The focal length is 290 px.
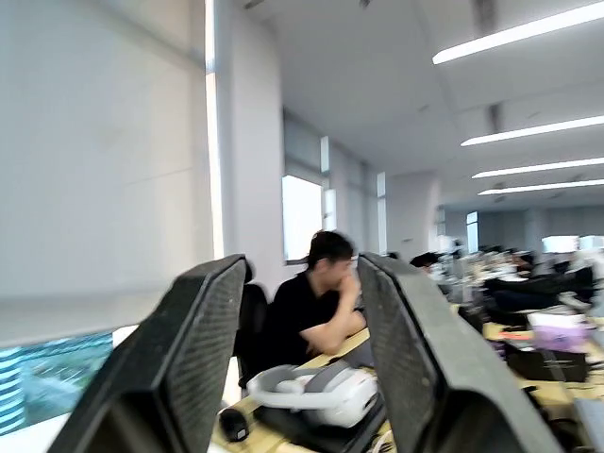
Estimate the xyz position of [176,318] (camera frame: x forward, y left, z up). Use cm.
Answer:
(6.3, 2.8, -1.7)

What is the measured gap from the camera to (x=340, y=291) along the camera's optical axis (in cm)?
106.6

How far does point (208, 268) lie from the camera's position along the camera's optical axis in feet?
0.268

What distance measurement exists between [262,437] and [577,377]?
945 millimetres

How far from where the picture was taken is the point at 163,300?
0.224 ft

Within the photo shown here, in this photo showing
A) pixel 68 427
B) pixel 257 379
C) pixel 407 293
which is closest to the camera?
pixel 68 427

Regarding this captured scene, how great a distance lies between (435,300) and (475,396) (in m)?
0.022

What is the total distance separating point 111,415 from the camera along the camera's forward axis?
49 millimetres

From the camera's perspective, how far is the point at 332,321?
1026mm

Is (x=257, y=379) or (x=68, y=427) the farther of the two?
(x=257, y=379)

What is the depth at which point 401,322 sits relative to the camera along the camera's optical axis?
0.065m

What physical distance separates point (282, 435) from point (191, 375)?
670 millimetres

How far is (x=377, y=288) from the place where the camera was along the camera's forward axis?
7.9 centimetres

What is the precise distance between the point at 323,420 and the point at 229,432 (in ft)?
0.656

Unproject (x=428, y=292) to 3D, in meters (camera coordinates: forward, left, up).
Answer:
(0.068, -0.030, -0.012)

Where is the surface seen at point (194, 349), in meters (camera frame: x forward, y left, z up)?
(0.063, 0.023, -0.023)

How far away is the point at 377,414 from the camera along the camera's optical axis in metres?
0.643

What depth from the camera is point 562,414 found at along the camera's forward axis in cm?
67.9

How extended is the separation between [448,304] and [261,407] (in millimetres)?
739

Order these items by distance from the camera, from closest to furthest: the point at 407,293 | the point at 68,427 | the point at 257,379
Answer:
the point at 68,427, the point at 407,293, the point at 257,379

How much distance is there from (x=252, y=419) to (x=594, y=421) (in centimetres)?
78.0

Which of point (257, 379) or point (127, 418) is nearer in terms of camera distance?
point (127, 418)
